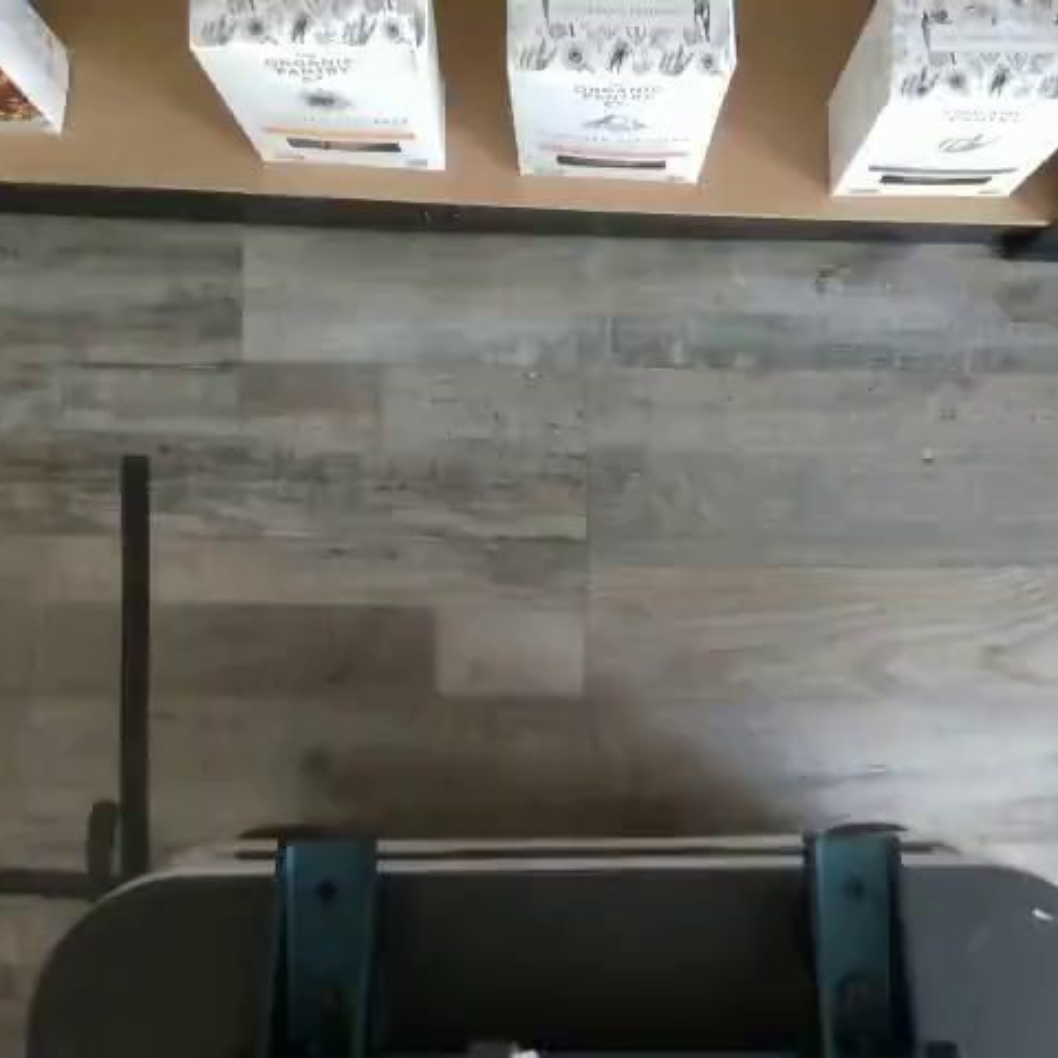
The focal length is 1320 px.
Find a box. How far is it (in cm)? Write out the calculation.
Pixel: (620, 82)
Edges: (512, 91), (726, 91)
Size in pixels = 726 - 512 = 214 px
True size ≈ 11.8 cm
Depth = focal length · true size / size in pixels = 1320 · 11.8 / 214 = 72.8 cm
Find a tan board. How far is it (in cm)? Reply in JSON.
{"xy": [150, 126], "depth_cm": 88.3}
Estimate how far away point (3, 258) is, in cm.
94.5
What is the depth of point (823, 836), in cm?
57.6
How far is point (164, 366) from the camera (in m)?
0.947
